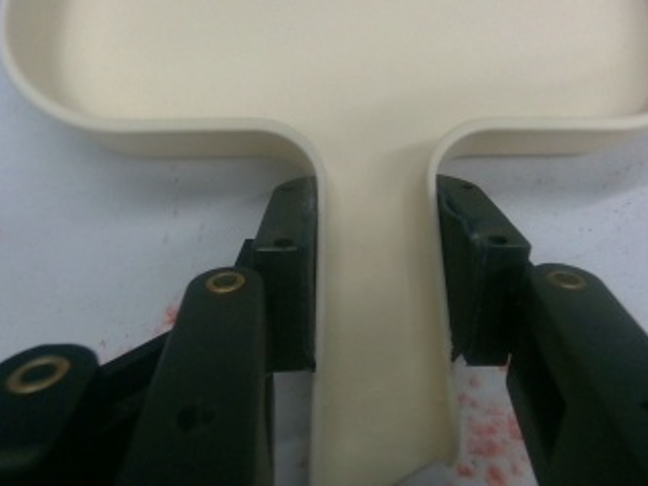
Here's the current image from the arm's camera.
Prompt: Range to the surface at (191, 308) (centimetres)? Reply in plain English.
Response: About 6.5 cm.

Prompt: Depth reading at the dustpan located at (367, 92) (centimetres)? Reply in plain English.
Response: It's roughly 11.0 cm from the lens.

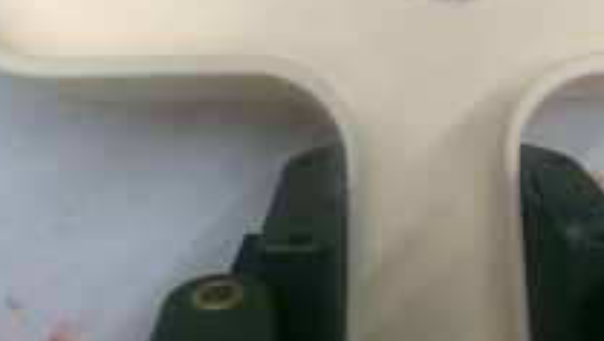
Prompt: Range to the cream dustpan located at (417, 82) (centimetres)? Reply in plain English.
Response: About 10.4 cm.

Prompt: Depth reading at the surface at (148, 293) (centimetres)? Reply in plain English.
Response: It's roughly 11.2 cm from the lens.

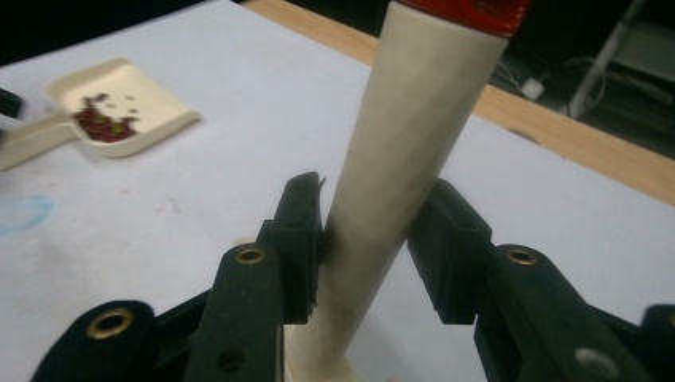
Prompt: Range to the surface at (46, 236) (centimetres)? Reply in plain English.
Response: About 27.5 cm.

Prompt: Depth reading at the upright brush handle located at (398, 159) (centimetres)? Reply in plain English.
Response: It's roughly 7.4 cm from the lens.

